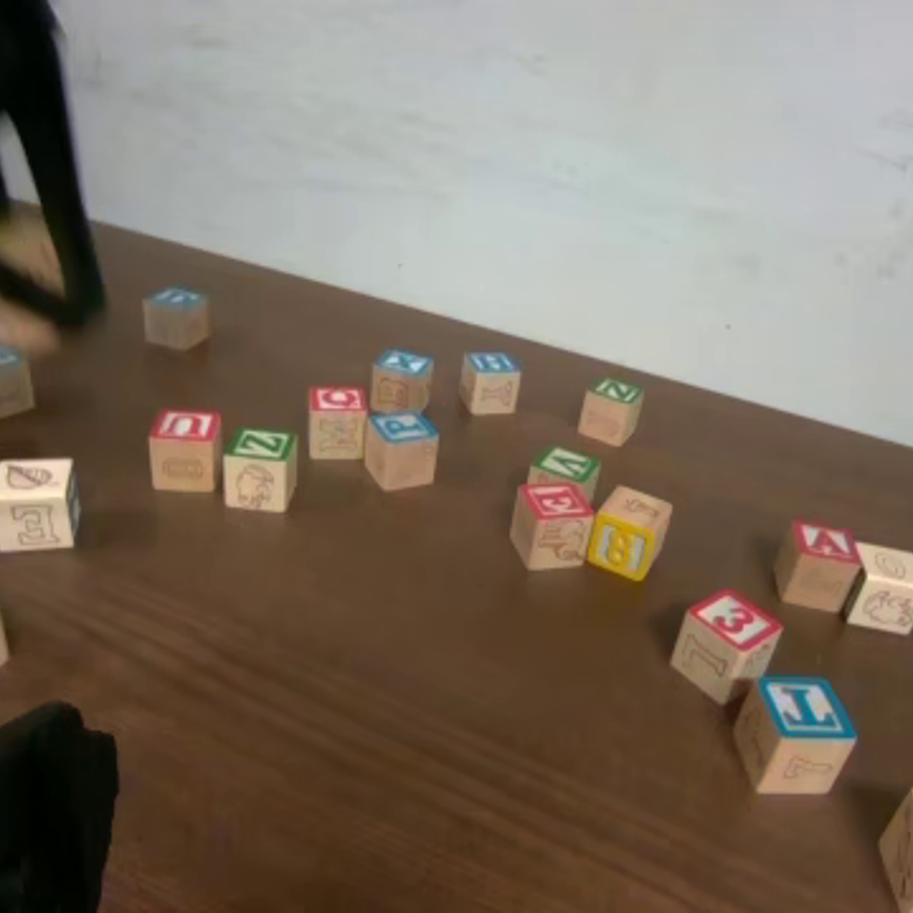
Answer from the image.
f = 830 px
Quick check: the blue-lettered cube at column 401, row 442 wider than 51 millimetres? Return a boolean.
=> false
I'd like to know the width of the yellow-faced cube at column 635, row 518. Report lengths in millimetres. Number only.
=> 31
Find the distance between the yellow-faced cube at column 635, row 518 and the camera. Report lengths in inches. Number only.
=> 15.8
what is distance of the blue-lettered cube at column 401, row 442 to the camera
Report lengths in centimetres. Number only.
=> 43.4
